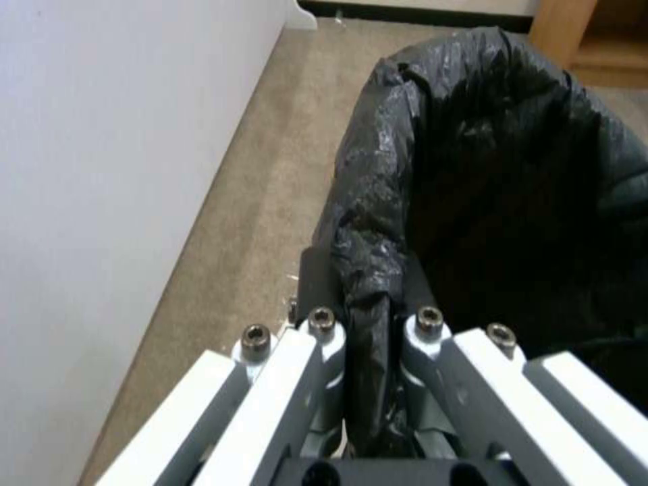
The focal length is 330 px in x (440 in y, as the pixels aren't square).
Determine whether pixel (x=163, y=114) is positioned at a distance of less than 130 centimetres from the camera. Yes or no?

yes

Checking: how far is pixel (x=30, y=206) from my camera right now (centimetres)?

approximately 34.8 centimetres

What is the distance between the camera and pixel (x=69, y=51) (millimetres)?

approximately 380 millimetres

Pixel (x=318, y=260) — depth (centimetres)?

approximately 11.8 centimetres

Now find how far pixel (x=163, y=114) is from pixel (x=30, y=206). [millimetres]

approximately 265 millimetres

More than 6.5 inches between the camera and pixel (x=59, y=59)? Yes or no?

yes

